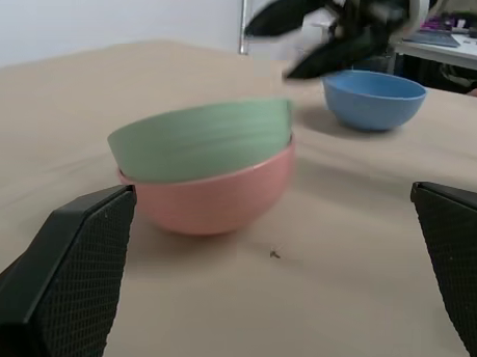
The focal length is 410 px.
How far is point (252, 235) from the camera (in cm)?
30.3
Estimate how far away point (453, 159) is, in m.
0.46
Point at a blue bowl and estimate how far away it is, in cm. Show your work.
Pixel: (374, 98)
Endpoints: (324, 97), (420, 106)
Span in the image = √((420 - 324)² + (106 - 97)²) = 96 px
True span ≈ 11.2 cm
Depth = focal length × true span / span in the image = 410 × 11.2 / 96 = 47.8 cm
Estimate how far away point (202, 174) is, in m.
0.24
